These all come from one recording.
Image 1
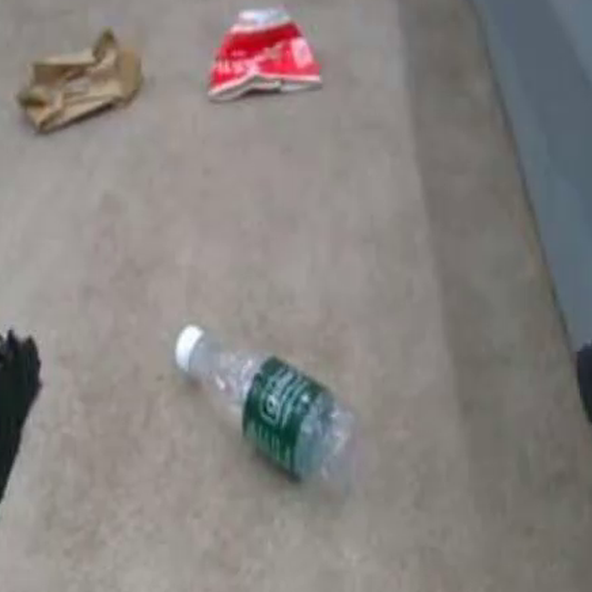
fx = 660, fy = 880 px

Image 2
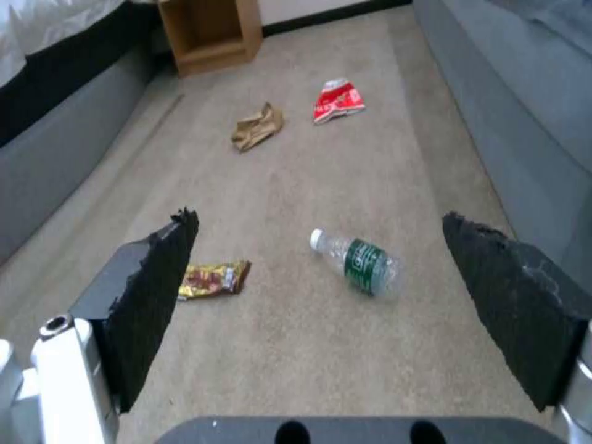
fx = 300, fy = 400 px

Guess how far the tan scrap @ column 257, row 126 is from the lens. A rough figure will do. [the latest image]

Looks like 0.96 m.

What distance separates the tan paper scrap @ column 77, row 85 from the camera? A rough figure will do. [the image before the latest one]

0.93 m, roughly.

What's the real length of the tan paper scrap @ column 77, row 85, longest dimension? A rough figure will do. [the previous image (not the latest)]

Best guess, 0.18 m.

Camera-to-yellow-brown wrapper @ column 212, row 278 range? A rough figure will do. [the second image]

Close to 0.62 m.

